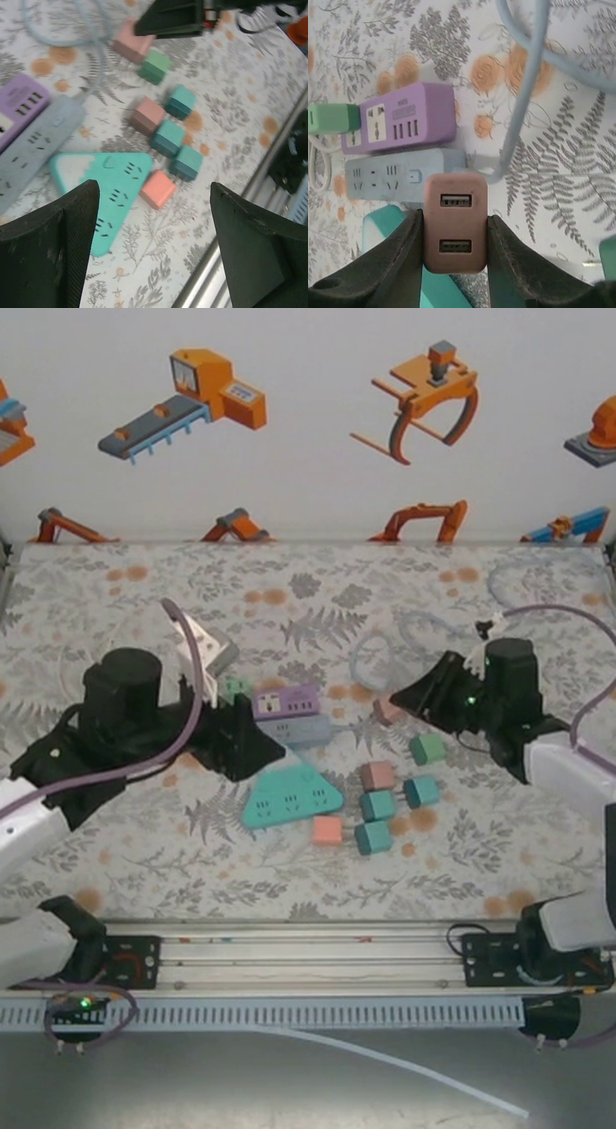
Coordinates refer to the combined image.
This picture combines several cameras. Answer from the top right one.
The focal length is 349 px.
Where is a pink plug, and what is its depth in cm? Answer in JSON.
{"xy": [455, 231], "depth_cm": 13.9}
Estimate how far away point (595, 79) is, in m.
0.203
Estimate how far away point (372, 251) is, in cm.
9.9
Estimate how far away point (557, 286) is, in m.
0.074
